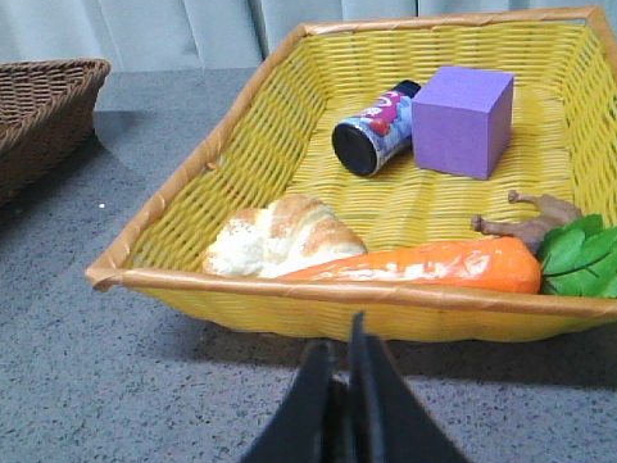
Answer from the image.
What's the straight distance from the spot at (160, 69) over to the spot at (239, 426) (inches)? 24.3
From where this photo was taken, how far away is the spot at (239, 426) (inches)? 12.5
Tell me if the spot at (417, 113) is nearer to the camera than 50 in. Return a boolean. true
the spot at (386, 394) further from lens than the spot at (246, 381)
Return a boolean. false
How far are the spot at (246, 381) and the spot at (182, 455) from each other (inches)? 2.0
